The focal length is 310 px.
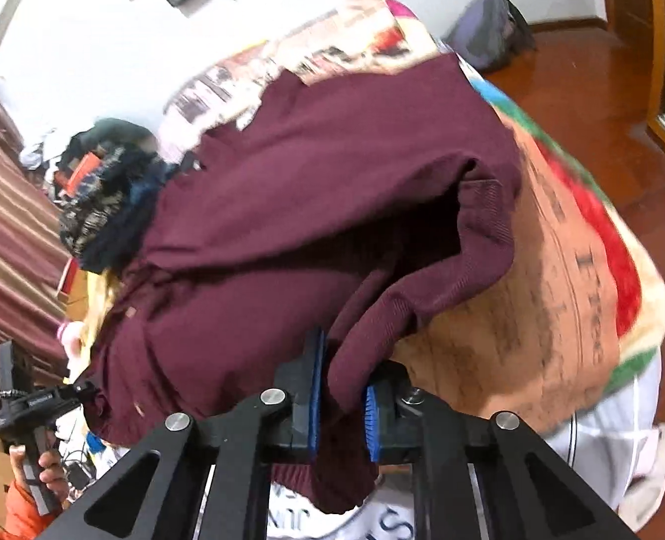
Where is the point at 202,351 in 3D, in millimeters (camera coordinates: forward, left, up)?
(167, 77, -49)

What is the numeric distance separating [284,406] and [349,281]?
0.276 ft

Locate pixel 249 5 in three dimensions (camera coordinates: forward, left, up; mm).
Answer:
(1043, 413, 1290)

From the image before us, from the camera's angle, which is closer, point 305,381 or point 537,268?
point 305,381

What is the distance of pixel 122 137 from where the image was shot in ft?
4.667

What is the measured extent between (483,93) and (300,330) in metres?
0.308

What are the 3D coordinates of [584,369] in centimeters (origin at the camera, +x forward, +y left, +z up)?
(11.3, -13.1, -5.3)

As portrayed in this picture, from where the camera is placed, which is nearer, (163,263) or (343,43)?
(163,263)

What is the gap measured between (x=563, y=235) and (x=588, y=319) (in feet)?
0.161

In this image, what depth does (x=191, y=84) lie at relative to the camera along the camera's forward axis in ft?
2.431

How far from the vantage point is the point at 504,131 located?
16.5 centimetres

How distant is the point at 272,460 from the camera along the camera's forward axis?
6.7 centimetres

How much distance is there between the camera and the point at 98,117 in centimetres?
138.1

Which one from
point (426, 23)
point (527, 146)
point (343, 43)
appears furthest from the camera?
point (426, 23)

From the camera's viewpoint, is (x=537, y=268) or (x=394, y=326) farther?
(x=537, y=268)

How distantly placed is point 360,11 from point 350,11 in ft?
0.084

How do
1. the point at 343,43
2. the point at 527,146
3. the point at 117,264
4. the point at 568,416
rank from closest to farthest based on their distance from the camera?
the point at 568,416
the point at 527,146
the point at 117,264
the point at 343,43

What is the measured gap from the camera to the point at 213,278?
0.656ft

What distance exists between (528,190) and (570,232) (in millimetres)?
38

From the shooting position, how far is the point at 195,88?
2.376ft

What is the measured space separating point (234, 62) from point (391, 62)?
0.538 meters

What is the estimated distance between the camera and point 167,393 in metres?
0.185

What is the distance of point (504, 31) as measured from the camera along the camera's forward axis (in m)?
0.885
